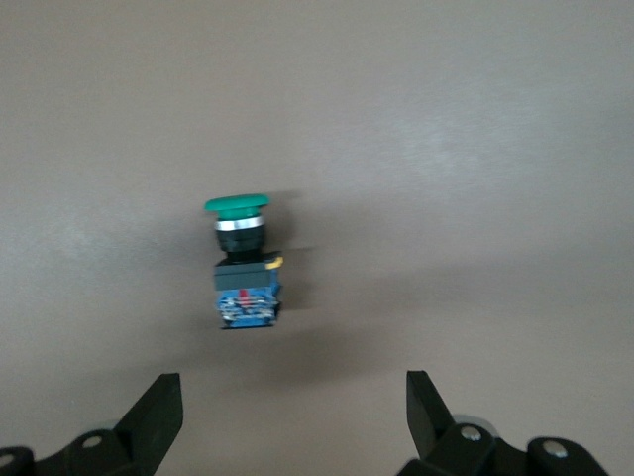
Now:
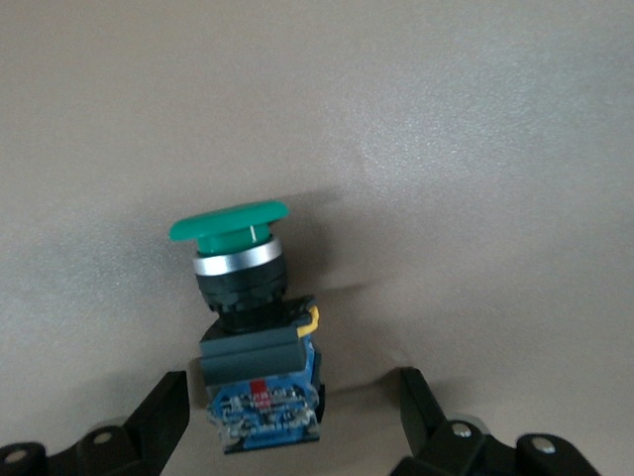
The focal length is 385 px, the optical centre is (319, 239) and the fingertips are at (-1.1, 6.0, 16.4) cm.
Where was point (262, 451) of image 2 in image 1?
[241, 329]
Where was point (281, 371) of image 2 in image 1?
[256, 286]
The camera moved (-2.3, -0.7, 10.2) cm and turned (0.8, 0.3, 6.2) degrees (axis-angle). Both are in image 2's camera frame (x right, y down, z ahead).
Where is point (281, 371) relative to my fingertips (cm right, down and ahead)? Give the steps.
Same point in image 1: (256, 286)
Lens distortion: small
Corrected for the turn = (256, 286) rotated by (-0.8, -0.3, -6.2) degrees = (260, 298)
Disparity in y = 298 - 371 = -73 px
Pixels from centre = 298 - 239 = 59 px
Depth = (focal length × move down - pixels from centre × move ahead) / disparity = (385 × (-0.7) - 59 × 10.2) / (-73) = (-269.5 - 601.8) / (-73) = -871.3 / (-73) = 11.9 cm
Right of the camera = (x - centre x) × depth / focal length = (281 - 319) × 11.9 / 385 = -1.2 cm
Down from the camera = (y - centre y) × depth / focal length = (371 - 239) × 11.9 / 385 = 4.1 cm
From the fingertips = (right, down, depth) - fingertips = (-1.2, 4.1, 11.9) - (-1.1, 6.0, 16.4) = (-0.1, -1.9, -4.5) cm
If I closed now, would that point be between the fingertips? no
